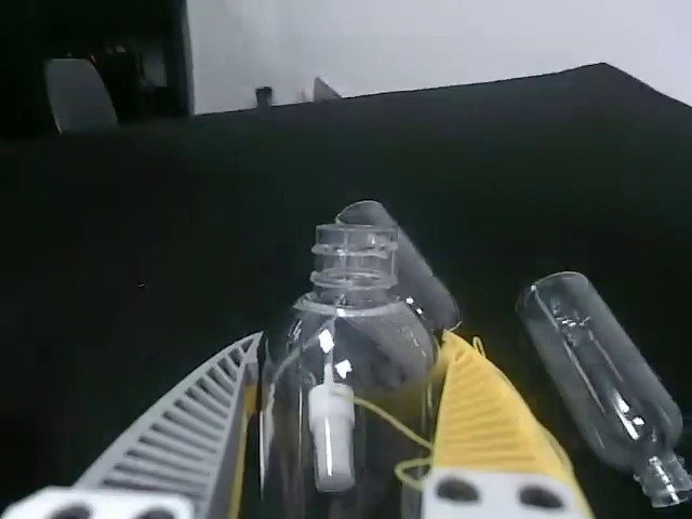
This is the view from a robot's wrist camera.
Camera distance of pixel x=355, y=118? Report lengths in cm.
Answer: 49.4 cm
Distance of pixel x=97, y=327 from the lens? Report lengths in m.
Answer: 0.273 m
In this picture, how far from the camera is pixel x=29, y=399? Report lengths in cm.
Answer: 23.6 cm
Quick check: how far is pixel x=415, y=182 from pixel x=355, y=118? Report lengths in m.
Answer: 0.122 m
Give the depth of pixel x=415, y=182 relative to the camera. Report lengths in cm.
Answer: 41.0 cm
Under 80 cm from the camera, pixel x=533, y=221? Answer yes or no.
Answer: Yes
